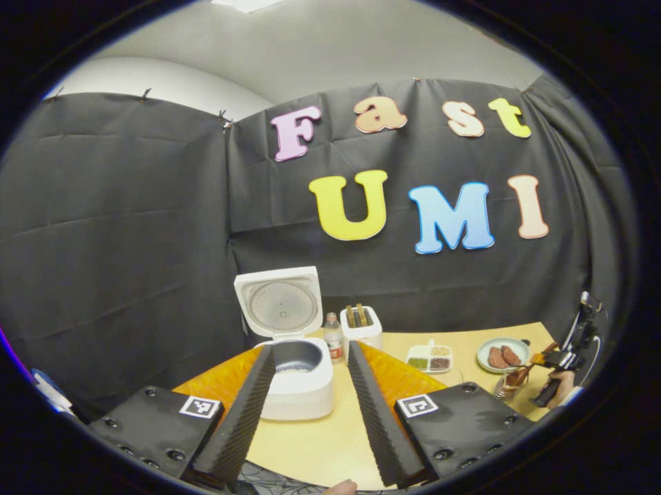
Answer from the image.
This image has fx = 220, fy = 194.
The distance from the camera to the spot at pixel (376, 412) is 6.5 cm.
The distance from the camera to the spot at pixel (330, 265) exceeds that to the spot at pixel (341, 405) by 56.4 cm.
Out of the spot at pixel (208, 207) and the spot at pixel (158, 376), the one further from the camera is the spot at pixel (208, 207).
